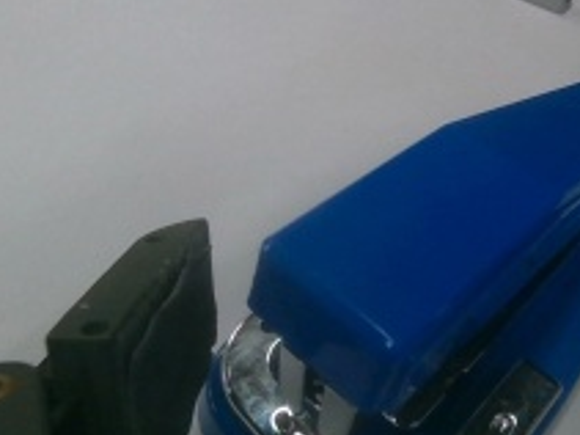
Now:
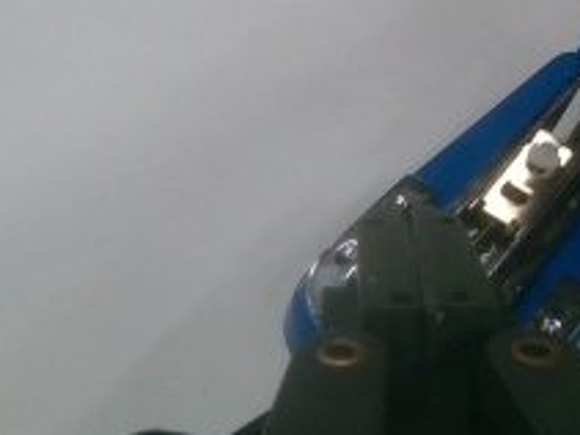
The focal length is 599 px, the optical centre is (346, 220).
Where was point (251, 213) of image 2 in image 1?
hidden
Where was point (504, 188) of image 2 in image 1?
moved
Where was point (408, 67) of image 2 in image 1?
[362, 123]
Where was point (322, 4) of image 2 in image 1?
[275, 55]
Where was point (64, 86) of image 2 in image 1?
out of view
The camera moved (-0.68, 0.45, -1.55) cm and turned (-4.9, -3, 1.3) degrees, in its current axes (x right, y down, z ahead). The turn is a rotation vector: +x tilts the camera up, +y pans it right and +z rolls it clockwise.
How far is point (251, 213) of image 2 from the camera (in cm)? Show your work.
Match in image 1: hidden, so can't triangulate
Estimated depth ≈ 16.1 cm
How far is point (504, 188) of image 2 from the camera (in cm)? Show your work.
Match in image 1: it moved, so can't triangulate
Estimated depth ≈ 13.3 cm
